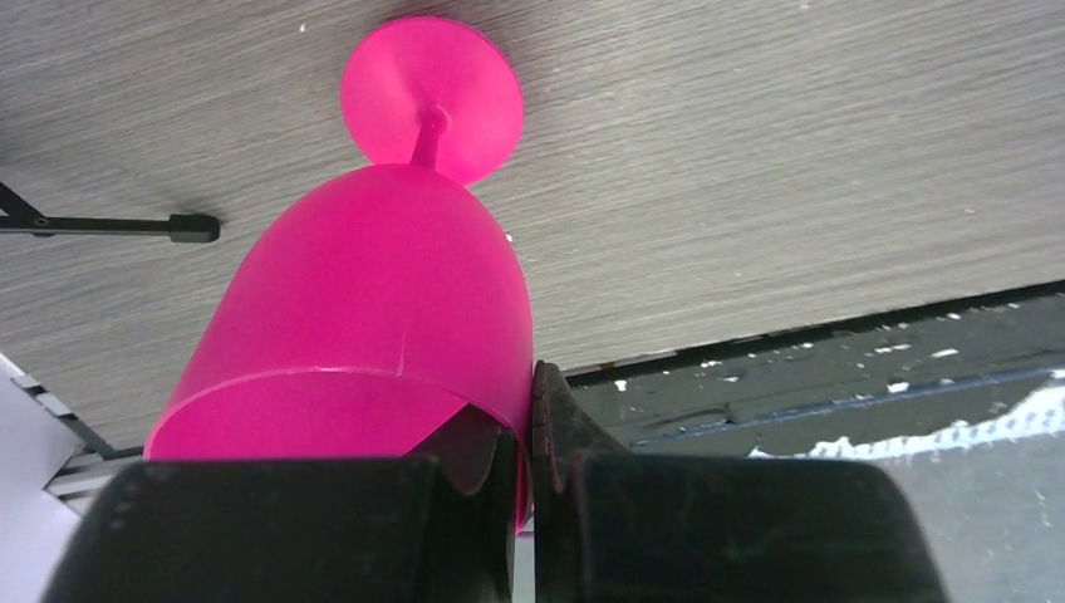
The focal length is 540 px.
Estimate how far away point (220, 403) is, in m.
0.125
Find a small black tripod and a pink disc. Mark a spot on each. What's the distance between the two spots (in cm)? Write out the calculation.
Small black tripod: pixel (190, 229), depth ≈ 26.3 cm
Pink disc: pixel (427, 69), depth ≈ 21.1 cm
Difference across the image ≈ 13.8 cm
Depth difference = 26.3 − 21.1 = 5.2 cm
Total distance = √(difference across the image² + depth difference²) = √(13.8² + 5.2²) = 14.7 cm
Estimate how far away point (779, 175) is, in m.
0.260
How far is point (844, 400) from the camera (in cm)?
35.3
